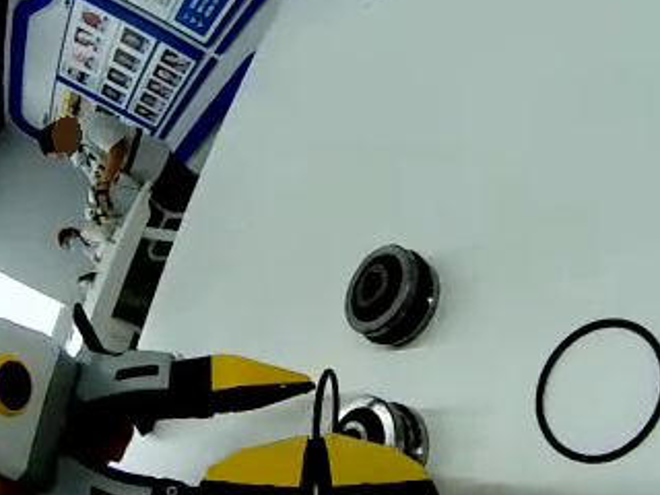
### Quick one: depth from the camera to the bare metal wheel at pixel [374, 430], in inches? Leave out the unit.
5.9

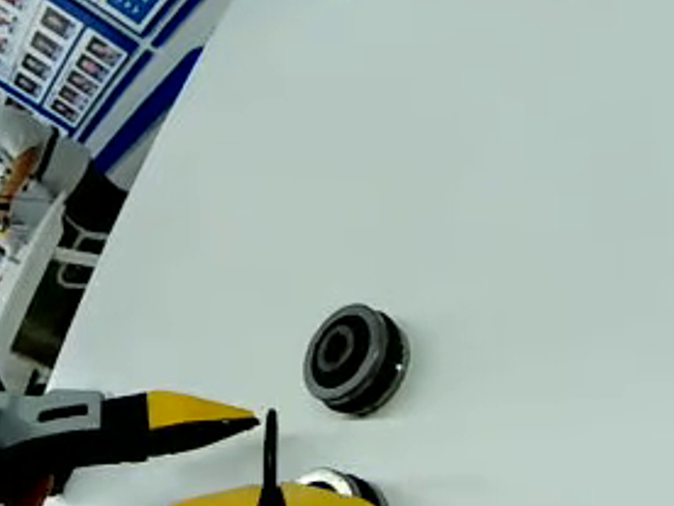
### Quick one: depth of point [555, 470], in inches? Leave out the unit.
5.3

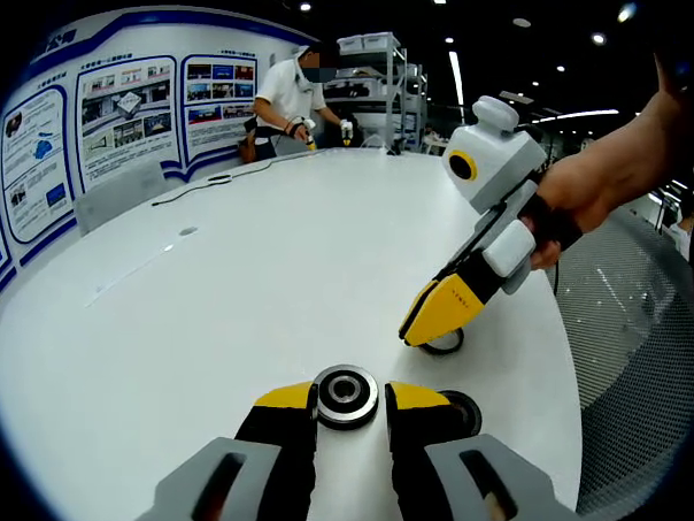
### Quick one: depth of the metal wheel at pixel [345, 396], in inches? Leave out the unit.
5.1

